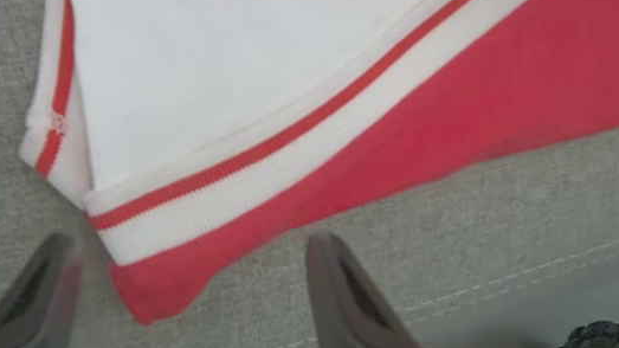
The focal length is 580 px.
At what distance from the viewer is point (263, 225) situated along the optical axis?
142 mm

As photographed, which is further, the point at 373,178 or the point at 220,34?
the point at 373,178

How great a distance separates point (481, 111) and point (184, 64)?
3.17 inches

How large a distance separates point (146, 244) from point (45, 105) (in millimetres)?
40

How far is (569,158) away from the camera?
20.3 centimetres

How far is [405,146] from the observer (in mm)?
160

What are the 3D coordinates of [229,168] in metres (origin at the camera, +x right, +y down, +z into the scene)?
(-0.019, -0.001, 0.136)

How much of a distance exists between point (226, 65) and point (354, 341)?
77mm

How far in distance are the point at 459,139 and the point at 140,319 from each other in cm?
9.6

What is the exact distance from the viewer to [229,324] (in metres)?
0.156

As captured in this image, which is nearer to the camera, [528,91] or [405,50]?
[405,50]

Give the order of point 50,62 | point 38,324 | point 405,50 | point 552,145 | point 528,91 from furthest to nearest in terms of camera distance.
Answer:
point 552,145
point 528,91
point 405,50
point 50,62
point 38,324

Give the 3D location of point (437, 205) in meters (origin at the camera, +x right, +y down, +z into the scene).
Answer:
(0.036, 0.010, 0.182)

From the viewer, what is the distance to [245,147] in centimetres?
13.8

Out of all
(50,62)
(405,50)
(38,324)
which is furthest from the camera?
(405,50)

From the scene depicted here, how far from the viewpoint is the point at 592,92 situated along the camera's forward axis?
18.7 centimetres

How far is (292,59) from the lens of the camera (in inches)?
5.65

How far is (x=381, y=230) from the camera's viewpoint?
6.86 inches

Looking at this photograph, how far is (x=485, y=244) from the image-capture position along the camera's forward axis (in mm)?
193

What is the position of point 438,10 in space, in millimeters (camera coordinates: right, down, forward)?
(31, -40, 157)

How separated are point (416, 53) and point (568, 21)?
50mm
